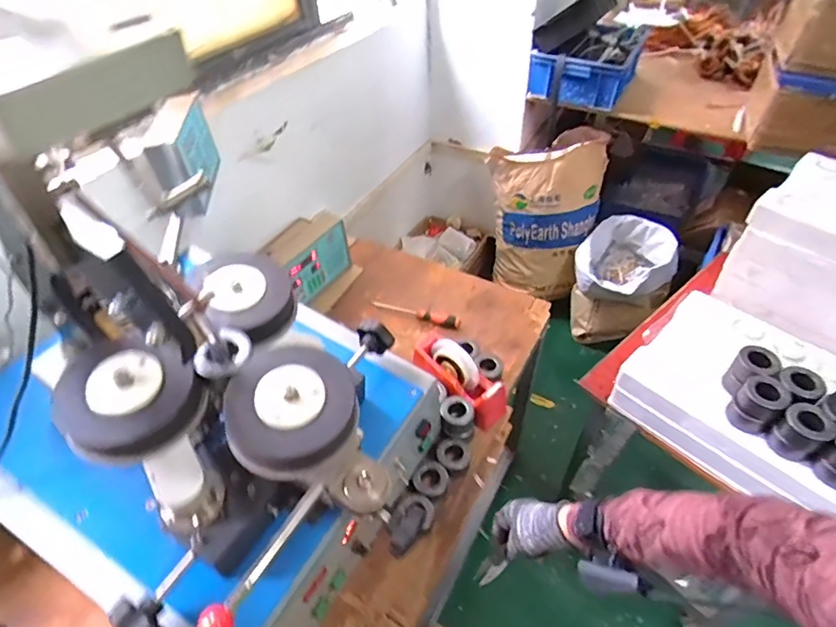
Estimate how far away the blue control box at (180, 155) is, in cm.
97.3
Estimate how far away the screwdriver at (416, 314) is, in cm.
116.3
